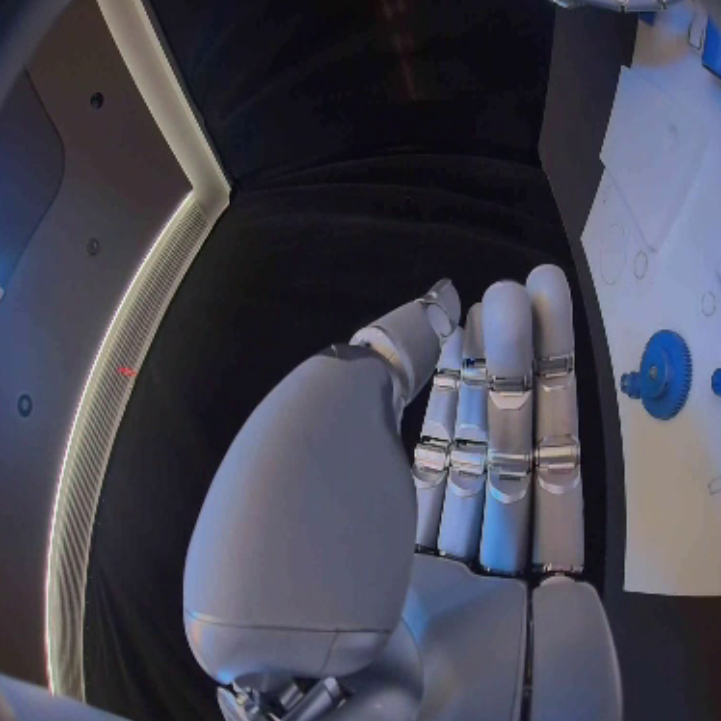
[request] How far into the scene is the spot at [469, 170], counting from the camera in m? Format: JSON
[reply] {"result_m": 0.967}
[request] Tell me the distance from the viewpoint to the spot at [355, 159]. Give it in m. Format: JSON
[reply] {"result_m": 1.285}
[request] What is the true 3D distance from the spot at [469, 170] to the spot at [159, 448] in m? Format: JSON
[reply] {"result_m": 1.533}
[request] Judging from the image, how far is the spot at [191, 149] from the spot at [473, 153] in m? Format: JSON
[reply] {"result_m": 1.768}
